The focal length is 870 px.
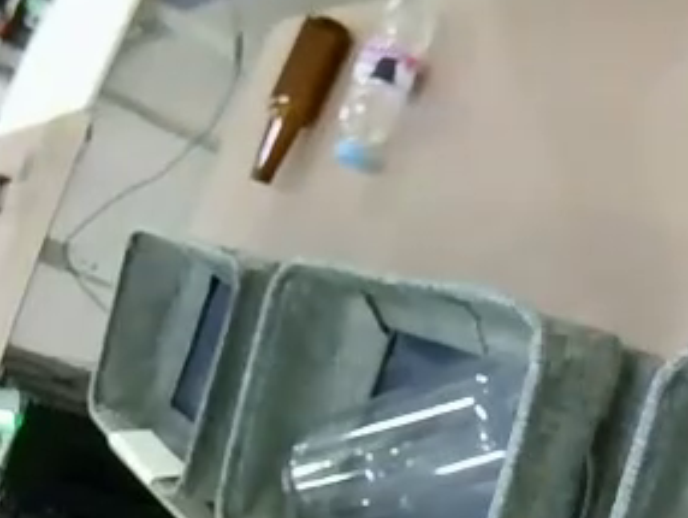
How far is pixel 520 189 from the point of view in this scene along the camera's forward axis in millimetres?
658

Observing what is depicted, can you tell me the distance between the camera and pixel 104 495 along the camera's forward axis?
1923 mm

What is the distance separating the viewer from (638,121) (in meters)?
0.584

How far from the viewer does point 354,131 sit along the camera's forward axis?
0.809 m

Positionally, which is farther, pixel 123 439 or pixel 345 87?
pixel 345 87

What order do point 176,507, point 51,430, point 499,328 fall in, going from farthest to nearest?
point 51,430
point 176,507
point 499,328

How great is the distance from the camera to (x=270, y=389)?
0.671 metres

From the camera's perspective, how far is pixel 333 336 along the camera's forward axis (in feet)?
2.277

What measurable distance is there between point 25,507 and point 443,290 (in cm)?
162.2

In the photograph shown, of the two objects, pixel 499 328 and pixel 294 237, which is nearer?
pixel 499 328

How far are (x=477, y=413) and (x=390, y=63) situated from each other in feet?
1.204

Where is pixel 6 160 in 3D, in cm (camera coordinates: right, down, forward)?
(-98.2, -31.0, 244.1)

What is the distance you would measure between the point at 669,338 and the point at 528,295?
130 mm

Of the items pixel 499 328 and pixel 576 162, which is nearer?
pixel 499 328

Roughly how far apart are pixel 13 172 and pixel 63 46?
1.401ft

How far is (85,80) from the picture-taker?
2.039m

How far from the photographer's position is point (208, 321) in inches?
37.19

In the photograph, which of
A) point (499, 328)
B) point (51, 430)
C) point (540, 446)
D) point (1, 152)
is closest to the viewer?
point (540, 446)

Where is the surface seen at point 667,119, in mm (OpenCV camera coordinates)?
(218, -98, 563)

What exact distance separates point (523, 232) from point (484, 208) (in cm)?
5.1

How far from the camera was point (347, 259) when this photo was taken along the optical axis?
0.811m

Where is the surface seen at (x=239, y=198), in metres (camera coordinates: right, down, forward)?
(-0.124, -0.073, 1.042)

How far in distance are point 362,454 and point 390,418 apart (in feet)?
0.130
